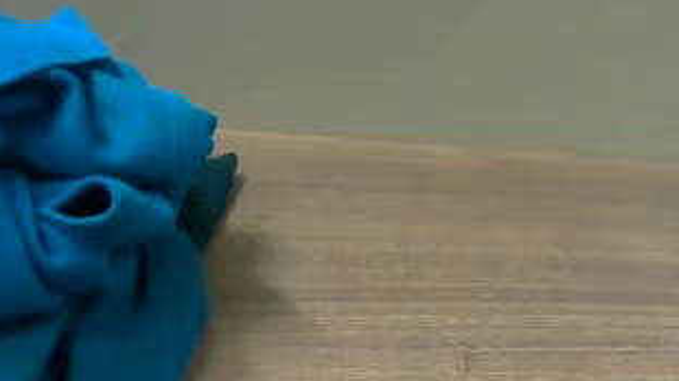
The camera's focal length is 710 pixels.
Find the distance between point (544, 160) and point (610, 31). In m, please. 0.122m.
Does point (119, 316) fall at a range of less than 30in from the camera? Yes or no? Yes.
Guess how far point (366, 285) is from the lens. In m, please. 0.432m.
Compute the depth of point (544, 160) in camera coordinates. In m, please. 0.610m.
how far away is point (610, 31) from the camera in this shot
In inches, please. 22.7in.
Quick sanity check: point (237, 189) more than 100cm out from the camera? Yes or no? No.
